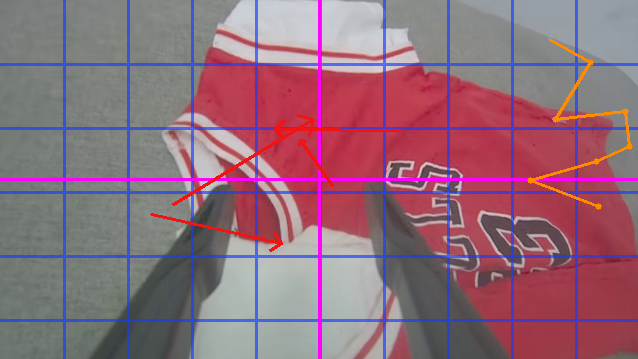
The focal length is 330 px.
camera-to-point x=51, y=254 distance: 6.2 in.
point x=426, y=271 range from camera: 2.9 in.
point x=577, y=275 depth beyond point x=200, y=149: 2.6 in.
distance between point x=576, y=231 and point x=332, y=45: 10.4 in.
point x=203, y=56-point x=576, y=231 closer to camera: Point x=203, y=56.
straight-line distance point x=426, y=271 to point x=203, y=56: 8.8 in.
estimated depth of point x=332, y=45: 9.7 in.
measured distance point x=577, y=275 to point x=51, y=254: 14.2 in.
